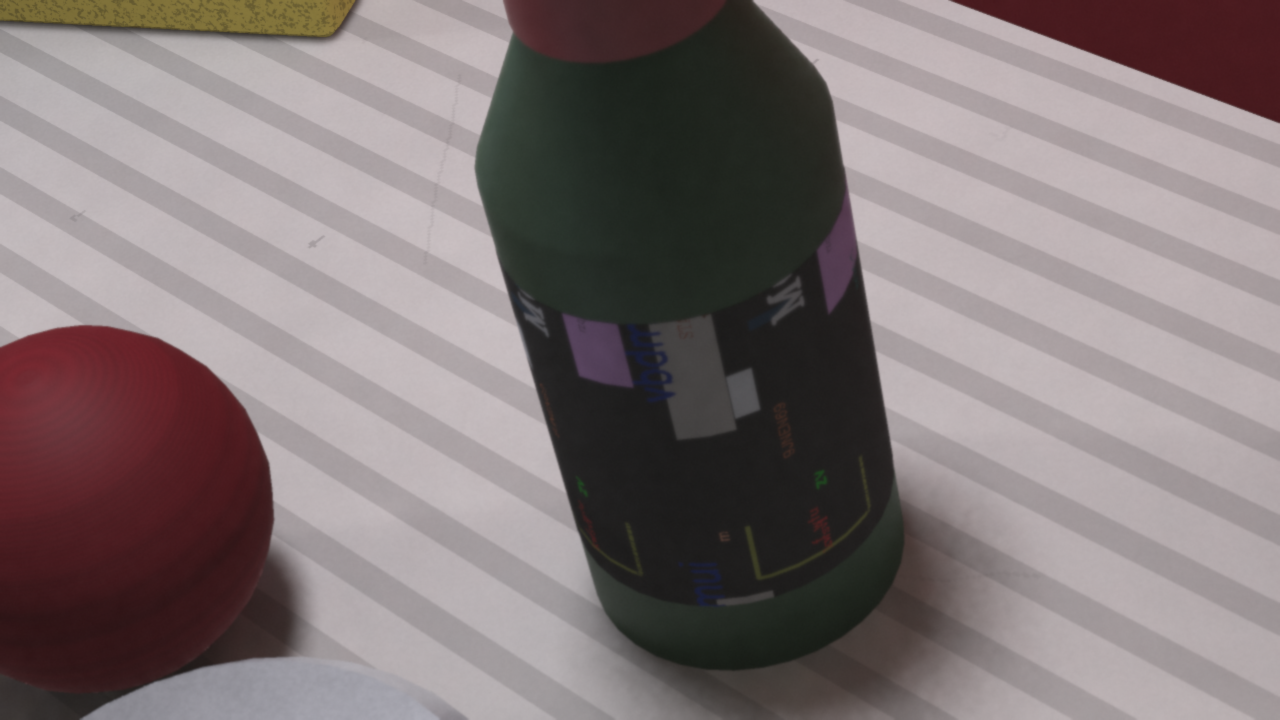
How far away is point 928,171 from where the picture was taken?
1.549ft

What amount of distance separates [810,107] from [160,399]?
0.109 metres

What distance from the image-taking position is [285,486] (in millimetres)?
443

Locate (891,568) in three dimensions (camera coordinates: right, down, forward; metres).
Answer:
(0.038, 0.032, 0.401)

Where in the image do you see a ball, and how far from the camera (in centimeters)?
(121,509), 38.0 centimeters

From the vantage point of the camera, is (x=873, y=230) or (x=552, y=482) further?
(x=873, y=230)

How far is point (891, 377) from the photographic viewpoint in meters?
0.436

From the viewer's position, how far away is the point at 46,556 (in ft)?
1.241

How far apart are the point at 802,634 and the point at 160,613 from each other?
0.095 meters

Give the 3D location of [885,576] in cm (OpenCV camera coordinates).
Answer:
(3.7, 3.3, 40.0)

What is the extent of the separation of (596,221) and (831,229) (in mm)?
35

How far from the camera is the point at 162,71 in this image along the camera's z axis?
540 mm

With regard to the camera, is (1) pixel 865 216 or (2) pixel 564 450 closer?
(2) pixel 564 450

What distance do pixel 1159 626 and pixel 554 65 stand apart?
0.128 m

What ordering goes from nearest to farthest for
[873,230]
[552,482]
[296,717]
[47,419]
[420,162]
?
1. [296,717]
2. [47,419]
3. [552,482]
4. [873,230]
5. [420,162]

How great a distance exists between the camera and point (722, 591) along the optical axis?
384 millimetres

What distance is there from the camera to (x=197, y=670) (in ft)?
1.208

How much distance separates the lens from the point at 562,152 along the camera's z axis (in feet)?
1.111
